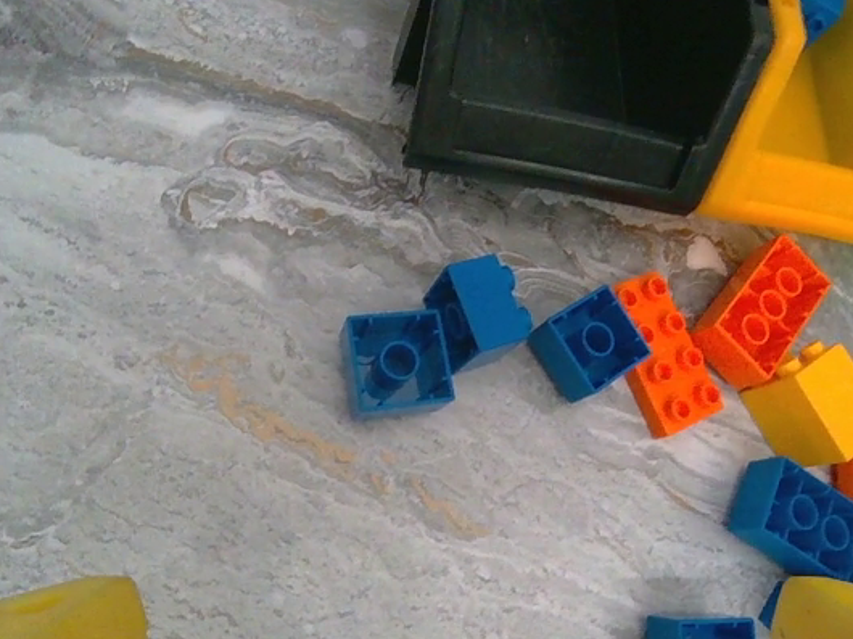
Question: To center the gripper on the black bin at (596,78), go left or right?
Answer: right

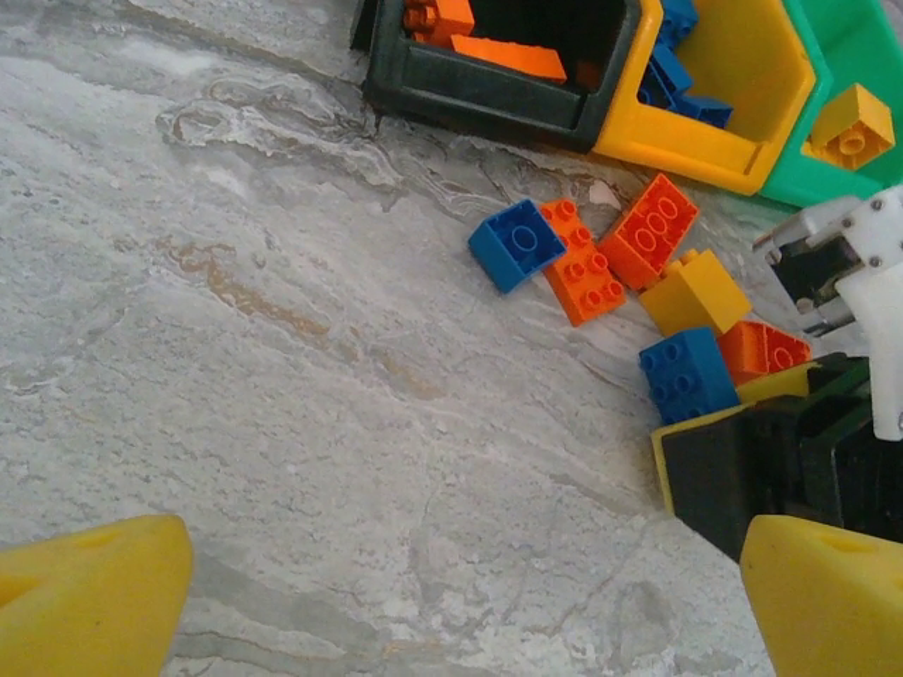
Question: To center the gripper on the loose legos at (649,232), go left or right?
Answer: right

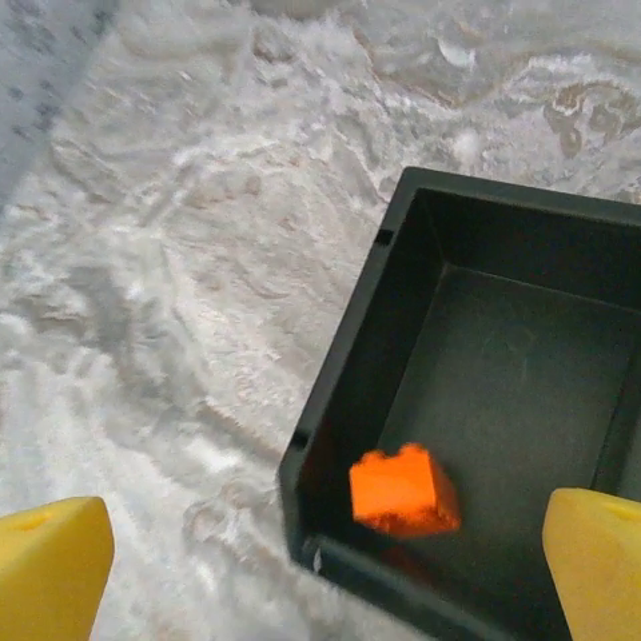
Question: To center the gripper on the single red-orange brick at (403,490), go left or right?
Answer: right

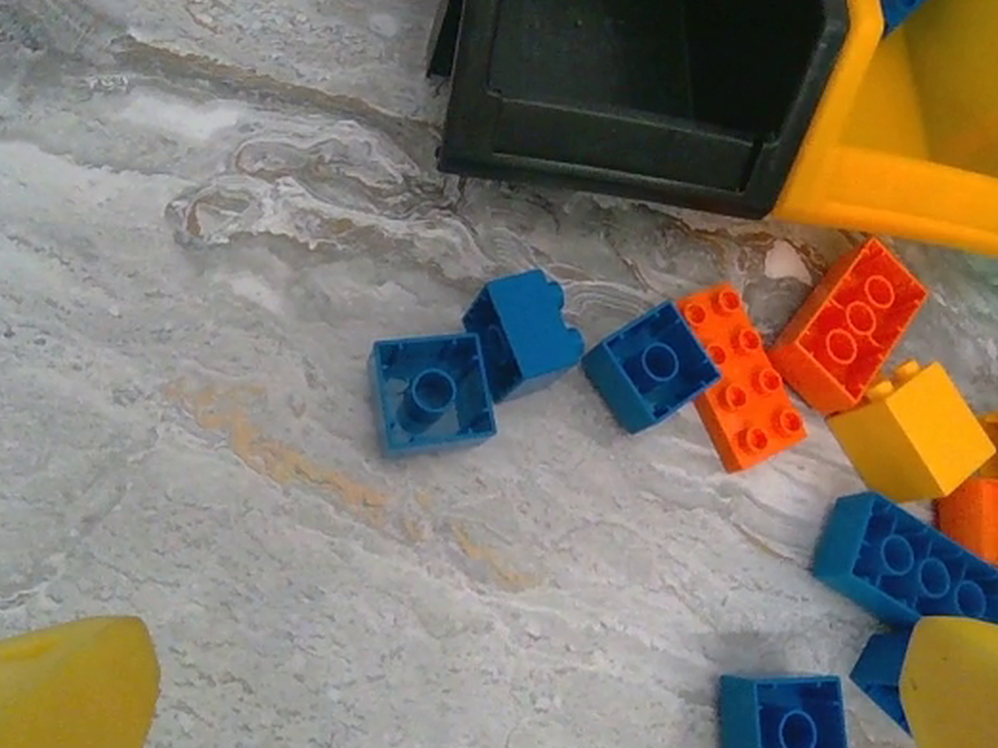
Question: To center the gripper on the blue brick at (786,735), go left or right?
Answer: right

